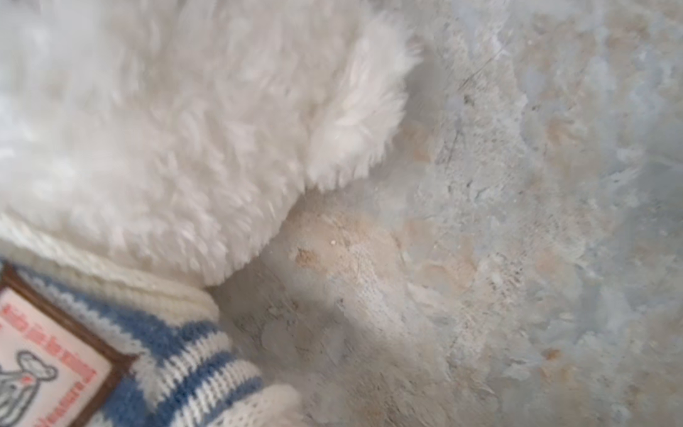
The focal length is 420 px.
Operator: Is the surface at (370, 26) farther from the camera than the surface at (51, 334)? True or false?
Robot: True.
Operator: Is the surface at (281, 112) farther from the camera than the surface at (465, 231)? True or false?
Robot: False.
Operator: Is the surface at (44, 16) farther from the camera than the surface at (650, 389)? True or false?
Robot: False.
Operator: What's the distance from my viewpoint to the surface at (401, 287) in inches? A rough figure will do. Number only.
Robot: 6
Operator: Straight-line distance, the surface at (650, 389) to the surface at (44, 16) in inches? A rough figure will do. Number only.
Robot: 8
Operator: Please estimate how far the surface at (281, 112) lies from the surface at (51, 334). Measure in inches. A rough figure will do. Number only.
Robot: 3
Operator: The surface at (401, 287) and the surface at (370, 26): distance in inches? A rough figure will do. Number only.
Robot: 3
